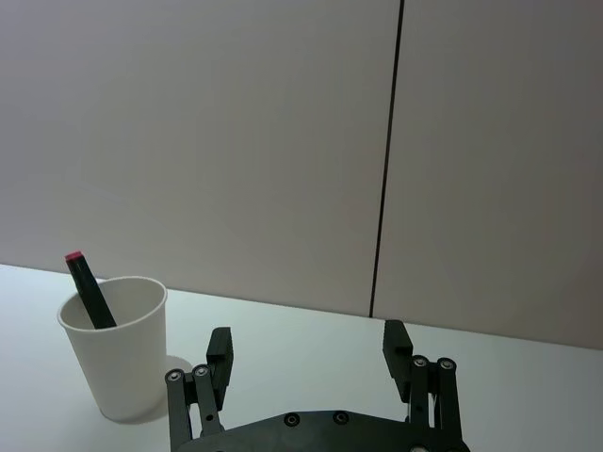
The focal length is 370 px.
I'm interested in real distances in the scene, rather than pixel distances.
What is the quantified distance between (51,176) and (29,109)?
9.3 centimetres

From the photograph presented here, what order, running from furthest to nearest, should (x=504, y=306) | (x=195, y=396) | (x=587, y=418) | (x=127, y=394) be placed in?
(x=504, y=306) → (x=587, y=418) → (x=127, y=394) → (x=195, y=396)

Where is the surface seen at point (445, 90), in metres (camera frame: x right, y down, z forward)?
(0.151, -0.141, 0.384)

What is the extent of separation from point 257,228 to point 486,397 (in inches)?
12.83

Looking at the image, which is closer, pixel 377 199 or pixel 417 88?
pixel 417 88

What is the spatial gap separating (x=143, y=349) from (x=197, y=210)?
8.91 inches

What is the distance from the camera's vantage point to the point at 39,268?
601 mm

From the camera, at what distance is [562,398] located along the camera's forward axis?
382 millimetres

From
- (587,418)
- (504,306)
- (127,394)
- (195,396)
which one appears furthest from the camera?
(504,306)

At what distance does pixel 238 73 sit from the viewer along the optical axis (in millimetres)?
426

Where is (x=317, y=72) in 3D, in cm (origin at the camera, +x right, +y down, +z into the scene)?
(1.9, -17.0, 40.7)

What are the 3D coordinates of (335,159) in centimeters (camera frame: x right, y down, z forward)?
(4.3, -7.9, 43.8)

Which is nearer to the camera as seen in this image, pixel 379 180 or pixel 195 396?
pixel 195 396

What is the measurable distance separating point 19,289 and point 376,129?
1.826ft

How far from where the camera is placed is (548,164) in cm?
38.5

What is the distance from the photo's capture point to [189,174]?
1.598 feet

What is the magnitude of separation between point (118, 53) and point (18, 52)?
143 millimetres

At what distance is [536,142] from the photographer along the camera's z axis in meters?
0.381

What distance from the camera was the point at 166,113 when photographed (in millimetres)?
462

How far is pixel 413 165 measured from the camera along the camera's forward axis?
0.420 meters

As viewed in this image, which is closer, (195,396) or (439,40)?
(195,396)

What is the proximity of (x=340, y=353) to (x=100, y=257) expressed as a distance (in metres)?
0.393

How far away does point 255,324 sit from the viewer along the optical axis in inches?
19.15
